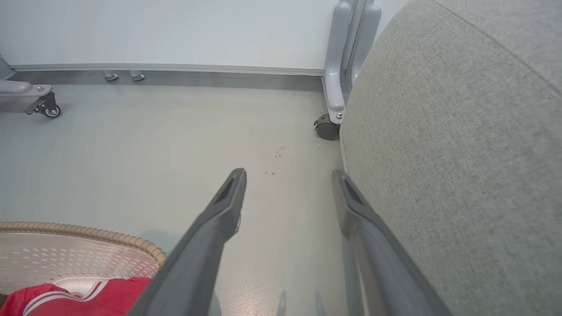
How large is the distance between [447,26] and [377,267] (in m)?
0.205

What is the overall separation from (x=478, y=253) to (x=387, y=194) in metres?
0.084

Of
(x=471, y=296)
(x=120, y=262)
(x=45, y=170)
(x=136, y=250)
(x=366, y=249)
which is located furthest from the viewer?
(x=45, y=170)

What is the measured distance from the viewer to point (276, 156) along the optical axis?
0.479m

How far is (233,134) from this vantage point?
20.47 inches

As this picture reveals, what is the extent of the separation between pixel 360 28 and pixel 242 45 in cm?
28.6

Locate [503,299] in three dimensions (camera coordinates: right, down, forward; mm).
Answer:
(97, 61, 87)

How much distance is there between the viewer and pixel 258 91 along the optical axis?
633 millimetres

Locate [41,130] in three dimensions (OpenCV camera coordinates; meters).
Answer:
(-0.617, -0.072, 0.524)

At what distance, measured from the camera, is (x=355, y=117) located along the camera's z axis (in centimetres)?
29.0

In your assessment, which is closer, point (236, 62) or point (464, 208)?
point (464, 208)

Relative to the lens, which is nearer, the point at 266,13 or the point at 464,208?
the point at 464,208

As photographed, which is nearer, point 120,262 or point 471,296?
point 471,296

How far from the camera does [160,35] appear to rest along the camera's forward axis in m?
0.521

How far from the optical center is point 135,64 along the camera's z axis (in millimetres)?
580

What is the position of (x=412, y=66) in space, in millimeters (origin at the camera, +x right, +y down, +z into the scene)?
(115, -80, 183)

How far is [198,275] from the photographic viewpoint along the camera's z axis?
60mm

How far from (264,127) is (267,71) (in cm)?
16.8

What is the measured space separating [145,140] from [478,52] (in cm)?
58.4

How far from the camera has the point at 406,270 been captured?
0.197 feet

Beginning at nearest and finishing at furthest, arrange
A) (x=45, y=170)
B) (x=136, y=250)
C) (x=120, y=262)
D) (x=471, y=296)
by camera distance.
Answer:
(x=471, y=296) → (x=136, y=250) → (x=120, y=262) → (x=45, y=170)

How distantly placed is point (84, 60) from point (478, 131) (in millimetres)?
836

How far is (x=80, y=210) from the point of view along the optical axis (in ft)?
1.288
